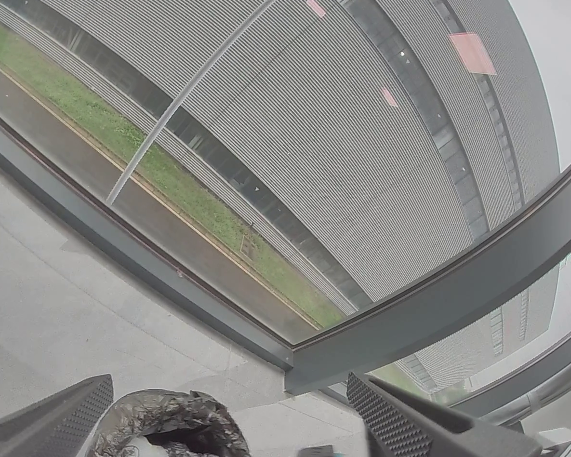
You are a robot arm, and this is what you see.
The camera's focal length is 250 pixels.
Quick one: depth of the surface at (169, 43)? 15.7 in.
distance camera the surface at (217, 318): 23.9 in.
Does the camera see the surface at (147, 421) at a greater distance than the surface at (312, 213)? No.
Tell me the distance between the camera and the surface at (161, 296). 21.2 in.
